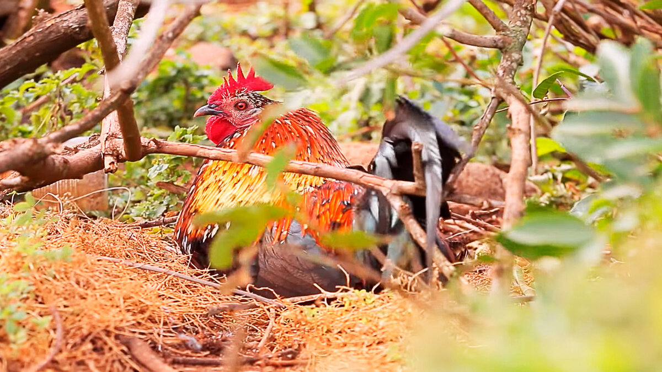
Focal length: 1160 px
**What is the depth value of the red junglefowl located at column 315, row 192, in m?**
The depth is 1.308 m.

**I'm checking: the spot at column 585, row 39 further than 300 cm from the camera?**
No

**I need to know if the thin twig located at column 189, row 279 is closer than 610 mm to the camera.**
No

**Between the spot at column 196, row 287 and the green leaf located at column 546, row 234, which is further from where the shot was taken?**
It's the spot at column 196, row 287.

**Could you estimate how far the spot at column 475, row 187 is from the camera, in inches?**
71.4 in from the camera.

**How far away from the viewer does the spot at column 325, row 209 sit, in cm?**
129.0 cm, roughly.

